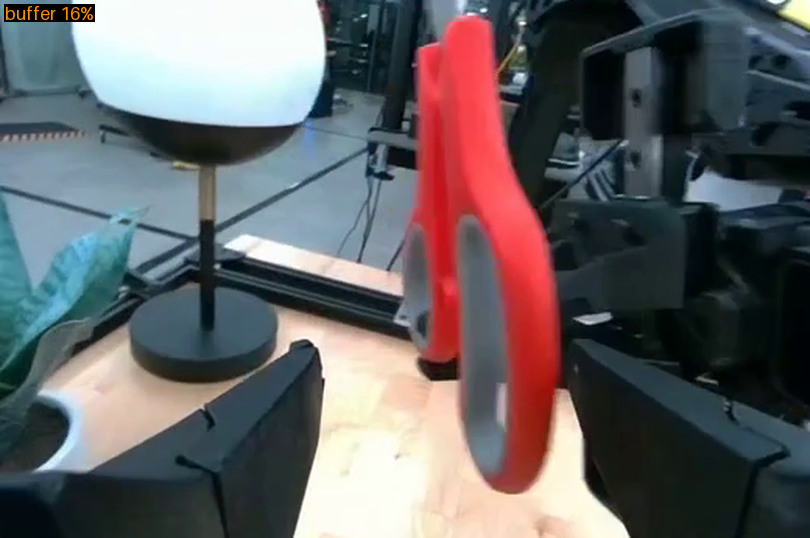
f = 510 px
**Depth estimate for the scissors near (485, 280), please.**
The scissors near (485, 280) sit about 4.1 inches away.

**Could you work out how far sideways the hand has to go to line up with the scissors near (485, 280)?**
About 0.3 inches right.

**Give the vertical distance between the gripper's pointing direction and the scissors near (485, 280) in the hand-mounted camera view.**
Offset is 0.7 inches up.

